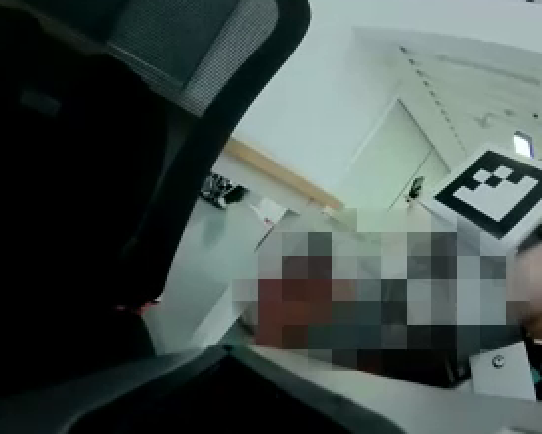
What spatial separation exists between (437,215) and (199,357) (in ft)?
0.47

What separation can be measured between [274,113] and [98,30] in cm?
291.7

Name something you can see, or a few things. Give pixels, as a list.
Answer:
- black mesh-backed chair [50, 98]

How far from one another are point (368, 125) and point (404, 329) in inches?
156.90

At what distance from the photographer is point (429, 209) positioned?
16.9 centimetres

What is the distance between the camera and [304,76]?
9.756 feet

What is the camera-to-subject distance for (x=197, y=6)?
304 millimetres

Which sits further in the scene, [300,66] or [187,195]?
[300,66]

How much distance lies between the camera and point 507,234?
132 millimetres

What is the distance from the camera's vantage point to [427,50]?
9.241 ft

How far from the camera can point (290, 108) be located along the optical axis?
3086 mm

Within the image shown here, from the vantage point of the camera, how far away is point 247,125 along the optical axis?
2949mm

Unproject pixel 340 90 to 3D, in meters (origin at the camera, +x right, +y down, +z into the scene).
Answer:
(0.819, -1.442, 3.279)

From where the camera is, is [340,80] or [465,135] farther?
[465,135]

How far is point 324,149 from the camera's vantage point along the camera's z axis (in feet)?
11.80

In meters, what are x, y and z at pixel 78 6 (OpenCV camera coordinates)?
(-0.191, -0.216, 0.227)

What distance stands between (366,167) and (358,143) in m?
0.45

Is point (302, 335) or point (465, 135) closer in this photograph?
point (302, 335)
